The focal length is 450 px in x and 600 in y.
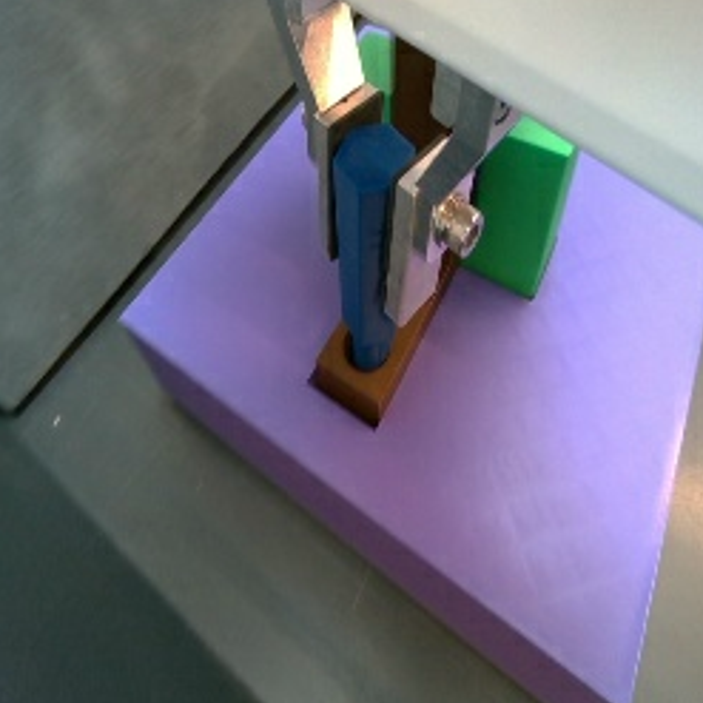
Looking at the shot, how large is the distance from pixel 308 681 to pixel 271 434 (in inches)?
3.16

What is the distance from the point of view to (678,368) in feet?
0.57

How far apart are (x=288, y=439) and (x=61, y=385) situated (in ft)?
0.59

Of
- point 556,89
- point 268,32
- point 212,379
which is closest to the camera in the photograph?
point 556,89

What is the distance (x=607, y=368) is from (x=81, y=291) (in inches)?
11.63

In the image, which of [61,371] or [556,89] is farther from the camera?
[61,371]

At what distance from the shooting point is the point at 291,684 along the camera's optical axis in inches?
7.28

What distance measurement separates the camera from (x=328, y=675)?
0.607 feet

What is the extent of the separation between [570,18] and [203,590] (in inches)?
8.32

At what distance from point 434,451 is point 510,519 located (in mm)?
32

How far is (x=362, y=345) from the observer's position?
0.17m

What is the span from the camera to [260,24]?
0.37 metres

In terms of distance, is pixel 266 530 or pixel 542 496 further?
pixel 266 530

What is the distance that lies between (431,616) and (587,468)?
0.08 m

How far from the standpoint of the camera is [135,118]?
1.002 feet

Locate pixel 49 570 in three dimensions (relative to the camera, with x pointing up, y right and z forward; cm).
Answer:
(-7.4, -13.6, 19.8)

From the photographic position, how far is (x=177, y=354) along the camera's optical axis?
0.660 feet

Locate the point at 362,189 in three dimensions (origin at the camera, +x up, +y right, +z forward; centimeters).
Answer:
(3.3, 0.3, 12.0)

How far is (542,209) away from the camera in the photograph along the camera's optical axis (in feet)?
0.55

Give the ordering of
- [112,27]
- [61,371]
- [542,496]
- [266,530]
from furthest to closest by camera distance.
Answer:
1. [112,27]
2. [61,371]
3. [266,530]
4. [542,496]

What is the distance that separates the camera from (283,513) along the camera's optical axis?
21.9 cm

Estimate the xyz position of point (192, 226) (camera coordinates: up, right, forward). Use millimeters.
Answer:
(69, -116, 323)

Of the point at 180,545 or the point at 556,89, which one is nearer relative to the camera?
the point at 556,89
